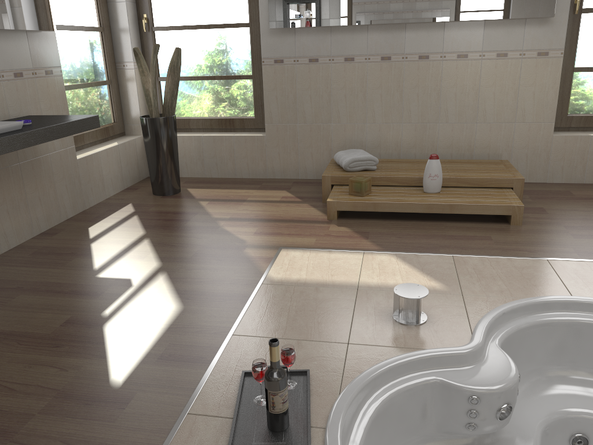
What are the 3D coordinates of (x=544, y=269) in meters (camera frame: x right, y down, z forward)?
(1.30, 0.25, 2.71)

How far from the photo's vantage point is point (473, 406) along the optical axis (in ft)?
6.20

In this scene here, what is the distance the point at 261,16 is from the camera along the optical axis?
432 centimetres

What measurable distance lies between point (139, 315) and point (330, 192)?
1.97m

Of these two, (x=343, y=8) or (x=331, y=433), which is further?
(x=343, y=8)

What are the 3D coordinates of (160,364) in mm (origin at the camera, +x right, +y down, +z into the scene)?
(-527, 549, 1993)

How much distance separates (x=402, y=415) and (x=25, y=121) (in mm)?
2513

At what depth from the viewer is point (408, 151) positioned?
4459 millimetres

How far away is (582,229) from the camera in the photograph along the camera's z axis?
3243mm

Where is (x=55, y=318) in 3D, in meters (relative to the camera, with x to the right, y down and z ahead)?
(-1.11, 0.44, 2.36)

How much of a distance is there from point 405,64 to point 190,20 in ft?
6.44

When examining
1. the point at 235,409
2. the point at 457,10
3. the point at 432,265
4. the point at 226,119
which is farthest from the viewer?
the point at 226,119

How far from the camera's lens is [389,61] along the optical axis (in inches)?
167

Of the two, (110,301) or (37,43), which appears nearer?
(110,301)

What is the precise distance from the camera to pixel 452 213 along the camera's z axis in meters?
3.41

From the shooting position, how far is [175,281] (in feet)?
8.88

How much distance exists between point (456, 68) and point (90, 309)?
10.8 feet

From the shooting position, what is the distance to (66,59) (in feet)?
13.2

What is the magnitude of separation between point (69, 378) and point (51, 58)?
2.51 meters

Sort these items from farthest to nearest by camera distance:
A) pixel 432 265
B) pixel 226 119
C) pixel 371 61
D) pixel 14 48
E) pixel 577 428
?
pixel 226 119, pixel 371 61, pixel 14 48, pixel 432 265, pixel 577 428

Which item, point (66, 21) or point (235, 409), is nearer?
point (235, 409)

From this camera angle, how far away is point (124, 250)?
3150mm

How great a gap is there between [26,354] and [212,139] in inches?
118
